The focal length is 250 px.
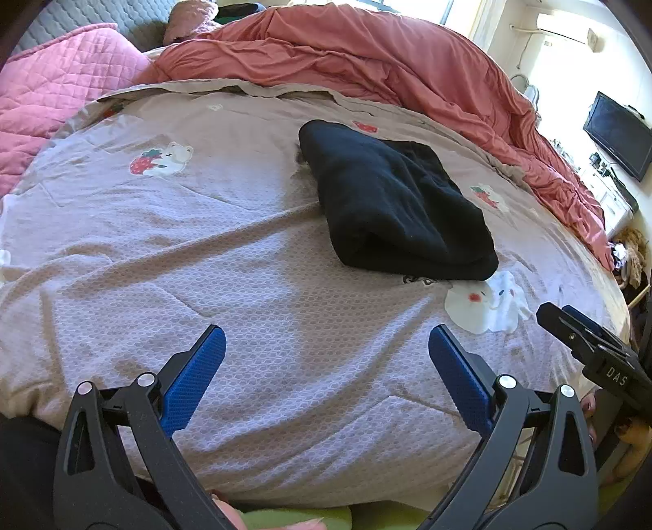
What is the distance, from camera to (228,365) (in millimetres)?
132

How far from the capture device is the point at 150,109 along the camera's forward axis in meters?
0.348

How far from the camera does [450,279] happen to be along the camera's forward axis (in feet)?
0.747

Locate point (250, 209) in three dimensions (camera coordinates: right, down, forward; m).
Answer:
(-0.073, -0.049, 0.233)

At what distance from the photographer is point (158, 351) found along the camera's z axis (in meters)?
0.123

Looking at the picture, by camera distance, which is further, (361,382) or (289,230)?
(289,230)

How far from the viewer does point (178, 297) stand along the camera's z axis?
15.1cm

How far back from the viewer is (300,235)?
0.219 m

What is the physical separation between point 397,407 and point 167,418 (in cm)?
13.7

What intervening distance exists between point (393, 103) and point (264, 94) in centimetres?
38.2

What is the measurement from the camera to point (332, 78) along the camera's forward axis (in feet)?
1.845

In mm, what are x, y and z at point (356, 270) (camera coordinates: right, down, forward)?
(26, 9, 206)

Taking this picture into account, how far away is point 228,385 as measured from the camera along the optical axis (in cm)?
12.4

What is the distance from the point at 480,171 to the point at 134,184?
2.280ft

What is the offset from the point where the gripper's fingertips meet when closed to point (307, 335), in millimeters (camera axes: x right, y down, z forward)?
(-11, 14, 27)

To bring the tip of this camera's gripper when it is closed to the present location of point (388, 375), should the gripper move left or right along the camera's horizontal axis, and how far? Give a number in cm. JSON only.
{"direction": "right", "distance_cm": 4.2}

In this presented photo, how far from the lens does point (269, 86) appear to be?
0.508 m

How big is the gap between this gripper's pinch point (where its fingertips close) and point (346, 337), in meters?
0.038

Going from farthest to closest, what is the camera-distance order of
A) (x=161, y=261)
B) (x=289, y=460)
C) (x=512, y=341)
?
(x=512, y=341), (x=161, y=261), (x=289, y=460)

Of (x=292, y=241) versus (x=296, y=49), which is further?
(x=296, y=49)

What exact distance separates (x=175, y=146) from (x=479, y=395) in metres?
0.409

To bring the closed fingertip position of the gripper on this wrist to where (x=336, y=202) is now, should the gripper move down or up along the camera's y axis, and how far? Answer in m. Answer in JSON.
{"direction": "up", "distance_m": 0.079}

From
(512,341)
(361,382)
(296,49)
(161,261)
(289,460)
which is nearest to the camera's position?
(289,460)

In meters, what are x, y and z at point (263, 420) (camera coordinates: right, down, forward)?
(-0.034, 0.089, 0.116)

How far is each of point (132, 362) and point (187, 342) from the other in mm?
42

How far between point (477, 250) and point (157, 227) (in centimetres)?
30.7

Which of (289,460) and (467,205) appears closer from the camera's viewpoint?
(289,460)
